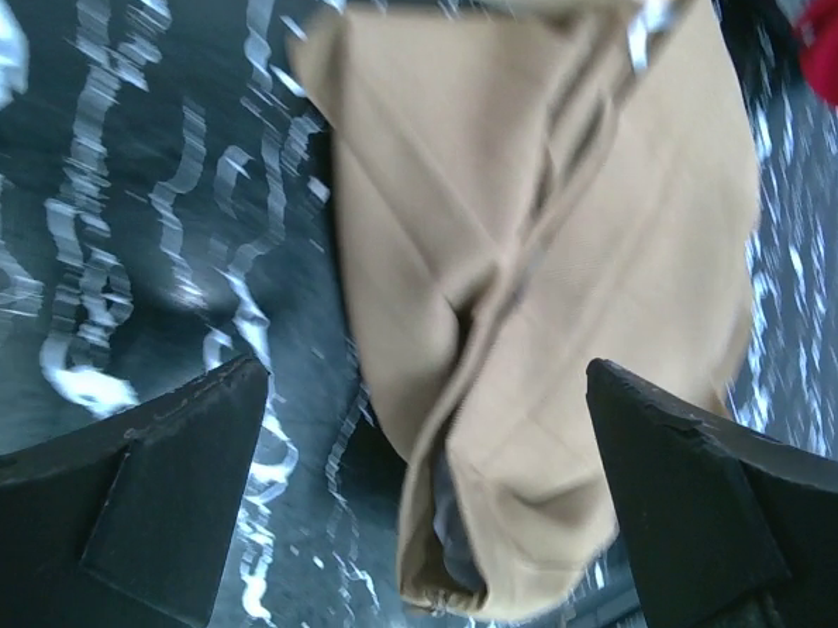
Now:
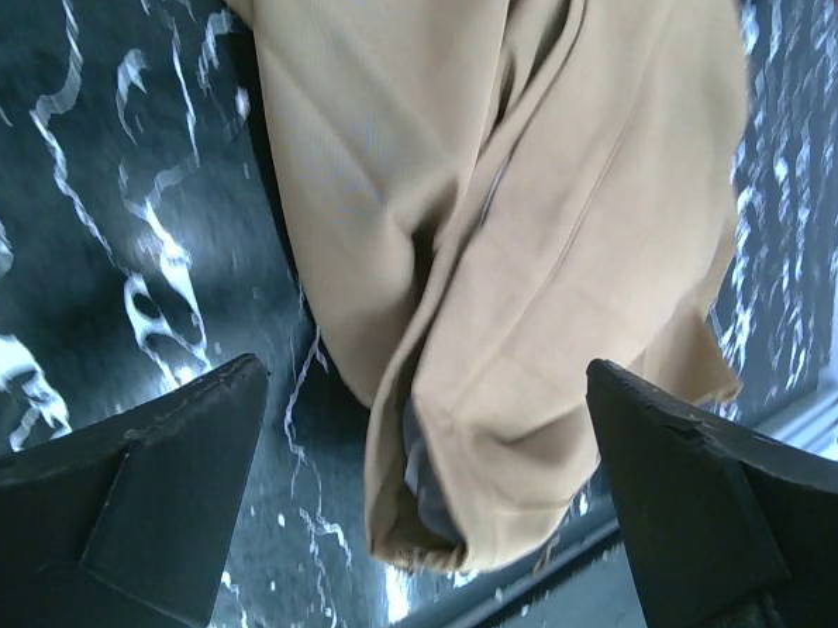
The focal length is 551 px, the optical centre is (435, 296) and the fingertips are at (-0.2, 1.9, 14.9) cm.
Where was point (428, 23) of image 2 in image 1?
[479, 130]
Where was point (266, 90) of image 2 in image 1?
[339, 179]
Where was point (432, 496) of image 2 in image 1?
[457, 546]
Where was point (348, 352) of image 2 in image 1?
[392, 411]
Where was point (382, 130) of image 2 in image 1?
[434, 215]
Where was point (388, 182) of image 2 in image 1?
[438, 261]
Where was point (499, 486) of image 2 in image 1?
[520, 543]
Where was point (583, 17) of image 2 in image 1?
[612, 130]
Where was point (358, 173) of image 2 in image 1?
[413, 252]
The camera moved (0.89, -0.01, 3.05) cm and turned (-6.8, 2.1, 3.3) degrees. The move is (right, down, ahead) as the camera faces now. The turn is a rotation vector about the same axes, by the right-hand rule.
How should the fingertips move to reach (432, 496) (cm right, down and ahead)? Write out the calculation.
Same point in image 1: (457, 546)
Lens distortion: small
With the camera's turn undone = (457, 546) rotated by (6.8, -2.1, -3.3) degrees = (448, 470)
Shift in y = 470 - 496 = -26 px
Pixels from centre = 470 - 296 = 174 px
Depth = (focal length * move down - pixels from centre * move ahead) / shift = (551 * (-0.01) - 174 * 3.05) / (-26) = (-5.51 - 530.7) / (-26) = -536.21 / (-26) = 20.6 cm
Right of the camera = (x - centre x) * depth / focal length = (432 - 435) * 20.6 / 551 = -0.1 cm
Down from the camera = (y - centre y) * depth / focal length = (496 - 296) * 20.6 / 551 = 7.5 cm
Offset = (right, down, depth) - fingertips = (-0.1, 7.5, 20.6) - (-0.2, 1.9, 14.9) = (0.1, 5.6, 5.7) cm
Between the fingers? no
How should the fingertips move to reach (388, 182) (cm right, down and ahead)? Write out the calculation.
Same point in image 1: (438, 261)
Lens distortion: small
With the camera's turn undone = (438, 261) rotated by (6.8, -2.1, -3.3) degrees = (414, 195)
Shift in x = 414 - 388 = 26 px
Pixels from centre = 414 - 435 = -21 px
Depth = (focal length * move right - pixels from centre * move ahead) / shift = (551 * 0.89 - (-21) * 3.05) / 26 = (490.39 - (-64.05)) / 26 = 554.44 / 26 = 21.3 cm
Right of the camera = (x - centre x) * depth / focal length = (388 - 435) * 21.3 / 551 = -1.8 cm
Down from the camera = (y - centre y) * depth / focal length = (182 - 296) * 21.3 / 551 = -4.4 cm
Offset = (right, down, depth) - fingertips = (-1.8, -4.4, 21.3) - (-0.2, 1.9, 14.9) = (-1.6, -6.3, 6.4) cm
Between the fingers? no
